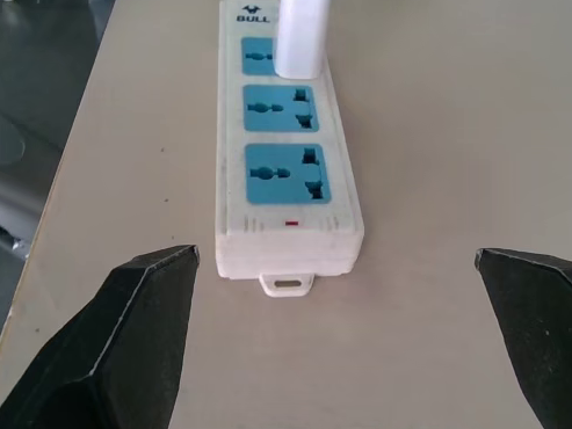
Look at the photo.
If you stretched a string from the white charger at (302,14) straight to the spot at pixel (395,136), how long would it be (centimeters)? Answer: 9.2 cm
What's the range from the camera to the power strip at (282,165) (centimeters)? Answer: 19.1 cm
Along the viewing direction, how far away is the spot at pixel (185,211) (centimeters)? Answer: 21.4 cm
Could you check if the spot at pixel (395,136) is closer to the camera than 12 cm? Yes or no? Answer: no
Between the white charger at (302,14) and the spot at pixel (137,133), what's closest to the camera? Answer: the white charger at (302,14)
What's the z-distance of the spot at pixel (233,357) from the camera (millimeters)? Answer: 176 mm
